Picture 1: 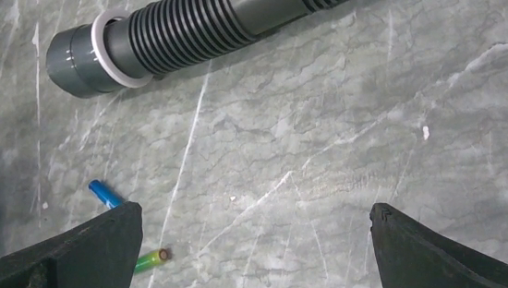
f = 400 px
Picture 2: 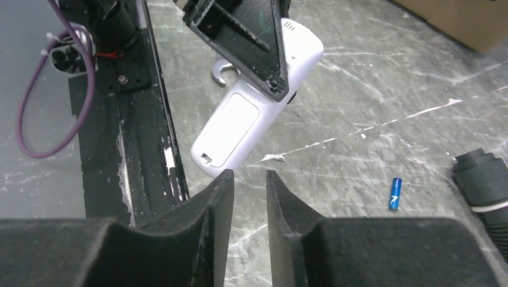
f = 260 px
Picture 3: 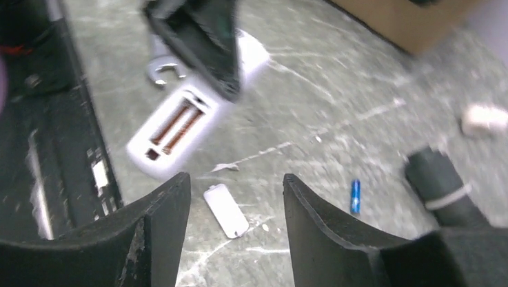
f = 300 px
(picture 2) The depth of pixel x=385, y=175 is 352 millimetres.
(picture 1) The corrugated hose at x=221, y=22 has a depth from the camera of 242 millimetres.
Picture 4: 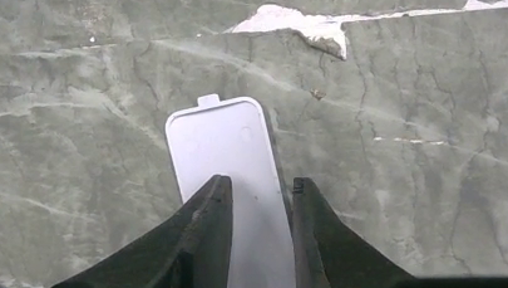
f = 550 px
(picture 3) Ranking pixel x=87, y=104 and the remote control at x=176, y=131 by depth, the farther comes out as pixel x=87, y=104.
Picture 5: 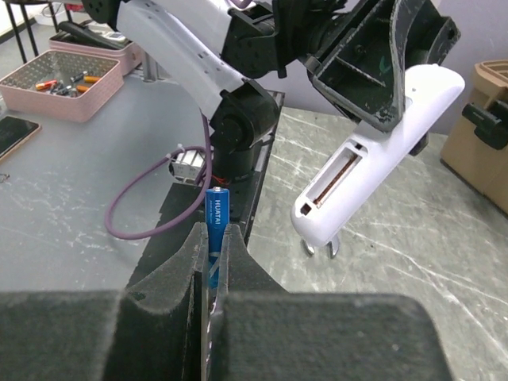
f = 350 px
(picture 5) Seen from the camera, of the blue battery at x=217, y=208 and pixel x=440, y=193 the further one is pixel x=440, y=193.
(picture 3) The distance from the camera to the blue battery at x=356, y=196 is 376 millimetres.
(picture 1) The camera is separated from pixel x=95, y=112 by 347 millimetres.
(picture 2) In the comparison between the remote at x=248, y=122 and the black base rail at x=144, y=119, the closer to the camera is the remote.
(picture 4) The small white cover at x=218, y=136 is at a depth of 153 millimetres.
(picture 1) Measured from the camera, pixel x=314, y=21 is 255 millimetres away.
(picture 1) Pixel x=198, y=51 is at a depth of 260 millimetres.
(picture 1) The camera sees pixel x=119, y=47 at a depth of 269 millimetres.
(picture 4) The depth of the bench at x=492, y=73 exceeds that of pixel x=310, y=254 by 58 millimetres.
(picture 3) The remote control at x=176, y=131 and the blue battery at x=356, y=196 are 246 millimetres apart.
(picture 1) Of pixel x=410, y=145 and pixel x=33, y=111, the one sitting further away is pixel x=33, y=111.
